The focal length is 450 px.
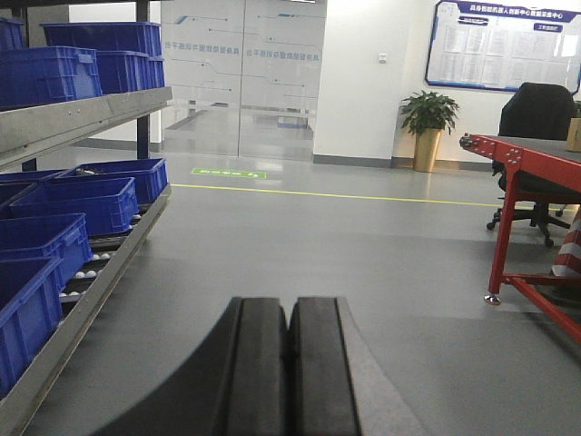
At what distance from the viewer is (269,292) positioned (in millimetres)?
2145

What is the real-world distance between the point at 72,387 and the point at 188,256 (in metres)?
1.096

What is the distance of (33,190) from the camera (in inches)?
75.91

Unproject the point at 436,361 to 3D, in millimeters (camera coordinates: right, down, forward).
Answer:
(606, 632, 1746)

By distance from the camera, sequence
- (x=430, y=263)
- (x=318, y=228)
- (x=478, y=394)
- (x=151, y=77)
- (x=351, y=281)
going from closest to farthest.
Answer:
(x=478, y=394)
(x=151, y=77)
(x=351, y=281)
(x=430, y=263)
(x=318, y=228)

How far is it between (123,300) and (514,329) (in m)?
1.758

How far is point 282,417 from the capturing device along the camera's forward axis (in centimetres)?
7.6

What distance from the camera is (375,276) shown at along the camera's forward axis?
2.430 metres

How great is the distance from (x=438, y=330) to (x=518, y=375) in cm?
35.2

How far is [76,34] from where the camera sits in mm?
2030

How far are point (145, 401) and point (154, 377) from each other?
1.623 metres

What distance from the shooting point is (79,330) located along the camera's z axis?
3.940ft

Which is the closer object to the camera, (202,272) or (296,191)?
(202,272)

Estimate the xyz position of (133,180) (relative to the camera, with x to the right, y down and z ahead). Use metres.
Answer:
(-0.668, -0.085, 2.028)

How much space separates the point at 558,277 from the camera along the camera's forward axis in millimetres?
2217

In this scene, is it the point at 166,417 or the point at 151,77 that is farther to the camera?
the point at 151,77

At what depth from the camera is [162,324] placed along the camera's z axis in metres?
1.845

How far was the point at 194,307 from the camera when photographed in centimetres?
199.0

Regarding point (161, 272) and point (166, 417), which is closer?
point (166, 417)

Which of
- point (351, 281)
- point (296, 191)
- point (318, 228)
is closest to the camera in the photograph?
point (351, 281)

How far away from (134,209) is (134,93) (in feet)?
1.752

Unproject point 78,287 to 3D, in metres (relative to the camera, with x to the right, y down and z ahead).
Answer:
(-0.613, 0.268, 1.356)

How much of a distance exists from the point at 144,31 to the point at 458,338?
1953mm
